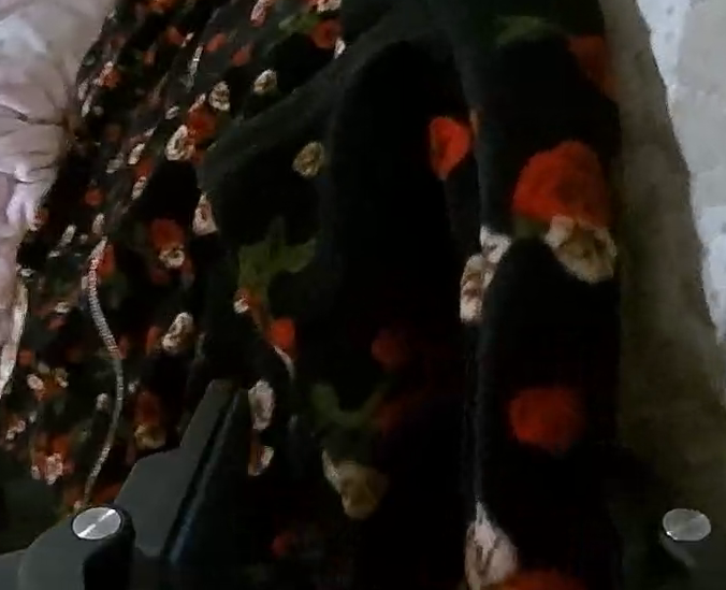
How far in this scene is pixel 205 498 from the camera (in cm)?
9.7

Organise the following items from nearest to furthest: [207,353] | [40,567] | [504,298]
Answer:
[40,567], [504,298], [207,353]

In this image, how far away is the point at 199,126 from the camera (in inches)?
9.06

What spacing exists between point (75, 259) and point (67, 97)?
1.667 ft

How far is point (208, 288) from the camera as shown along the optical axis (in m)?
0.209

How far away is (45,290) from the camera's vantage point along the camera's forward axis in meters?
0.363

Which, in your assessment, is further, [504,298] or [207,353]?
[207,353]

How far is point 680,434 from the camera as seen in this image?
9.9 cm

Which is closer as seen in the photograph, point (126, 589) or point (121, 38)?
point (126, 589)

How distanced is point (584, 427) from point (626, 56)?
74 mm

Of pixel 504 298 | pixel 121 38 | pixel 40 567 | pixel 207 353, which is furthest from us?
pixel 121 38

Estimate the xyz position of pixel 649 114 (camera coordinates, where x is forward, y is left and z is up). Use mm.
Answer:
(112, -54, 33)

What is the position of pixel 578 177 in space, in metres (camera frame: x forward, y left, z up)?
(0.097, -0.033, 0.018)

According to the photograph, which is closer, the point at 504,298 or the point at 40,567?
the point at 40,567

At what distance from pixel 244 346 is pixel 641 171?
117 millimetres

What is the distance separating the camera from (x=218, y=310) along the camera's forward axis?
19.8 centimetres

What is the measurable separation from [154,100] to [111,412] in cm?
22.2

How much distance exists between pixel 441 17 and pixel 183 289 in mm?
146

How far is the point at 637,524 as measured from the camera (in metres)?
0.087

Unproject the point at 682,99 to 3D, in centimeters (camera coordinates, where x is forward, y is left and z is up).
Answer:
(10.6, -5.8, 3.4)

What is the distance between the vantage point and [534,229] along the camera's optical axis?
0.316ft

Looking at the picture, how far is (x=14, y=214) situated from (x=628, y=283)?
799mm

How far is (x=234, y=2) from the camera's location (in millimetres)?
306
